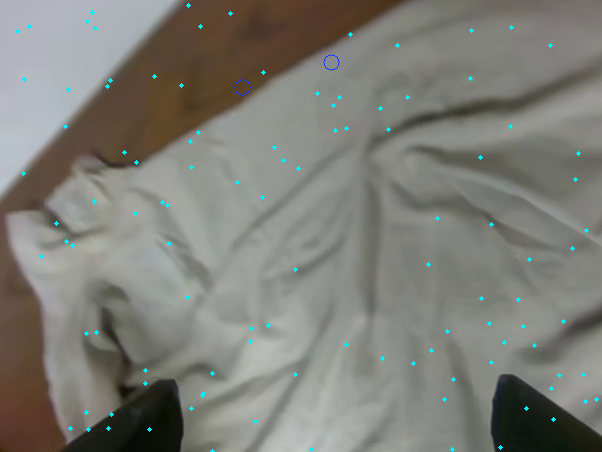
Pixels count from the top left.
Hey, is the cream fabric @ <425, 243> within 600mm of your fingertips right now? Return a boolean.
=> true
